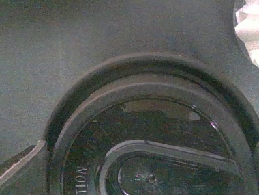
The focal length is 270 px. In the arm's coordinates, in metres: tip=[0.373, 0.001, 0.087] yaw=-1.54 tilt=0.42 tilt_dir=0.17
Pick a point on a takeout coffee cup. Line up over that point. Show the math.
Takeout coffee cup: pixel (154, 98)
Spot straight below the gripper: (152, 158)
Offset right in the picture ≈ 0.001 m
Offset up in the picture ≈ 0.022 m
Picture right, in the arm's axes = (cos(yaw), sin(yaw)) = (cos(-1.54), sin(-1.54)) = (0.031, -1.000)
Picture up, in the arm's axes = (-sin(yaw), cos(yaw)) = (1.000, 0.031)
Move = offset right · picture right + offset up · picture up = 0.001 · (0.031, -1.000) + 0.022 · (1.000, 0.031) = (0.022, 0.000) m
Goal = tip + move = (0.373, 0.001) + (0.022, 0.000) = (0.395, 0.001) m
Length of the move = √(0.022² + 0.000²) = 0.022 m
Lined up before the move (within 0.02 m)? 0.022 ≥ 0.02, so no
